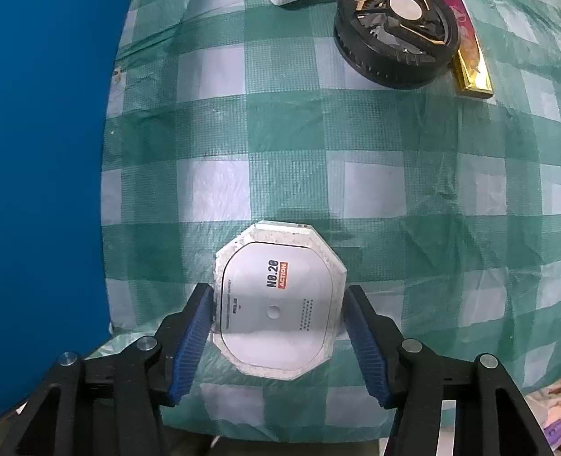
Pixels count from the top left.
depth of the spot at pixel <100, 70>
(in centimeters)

Approx. 12 centimeters

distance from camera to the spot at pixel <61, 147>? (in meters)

Approx. 0.10 meters

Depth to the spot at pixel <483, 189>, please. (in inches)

Approx. 4 inches

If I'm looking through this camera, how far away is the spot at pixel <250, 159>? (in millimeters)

Approx. 116 millimeters

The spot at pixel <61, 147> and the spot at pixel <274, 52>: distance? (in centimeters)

Approx. 11 centimeters

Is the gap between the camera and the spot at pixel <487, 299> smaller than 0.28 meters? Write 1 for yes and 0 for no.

1

